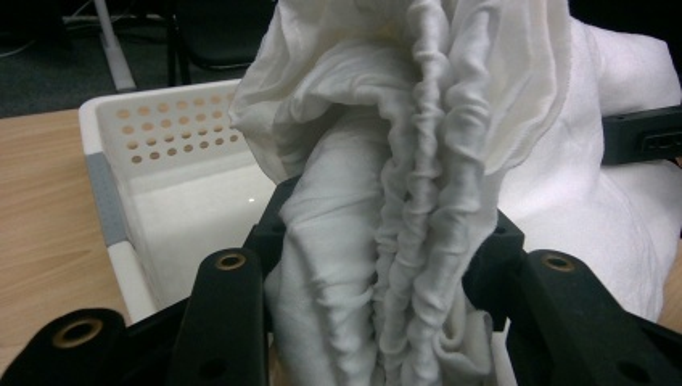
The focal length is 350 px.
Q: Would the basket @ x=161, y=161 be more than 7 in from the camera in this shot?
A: yes
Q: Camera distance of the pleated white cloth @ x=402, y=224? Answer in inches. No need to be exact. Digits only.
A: 3
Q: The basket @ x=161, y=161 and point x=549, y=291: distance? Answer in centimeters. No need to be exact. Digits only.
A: 33
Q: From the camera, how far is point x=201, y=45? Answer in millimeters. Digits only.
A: 888
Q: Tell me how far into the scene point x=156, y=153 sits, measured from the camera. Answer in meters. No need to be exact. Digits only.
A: 0.32
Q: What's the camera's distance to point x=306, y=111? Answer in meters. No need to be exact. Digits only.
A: 0.09
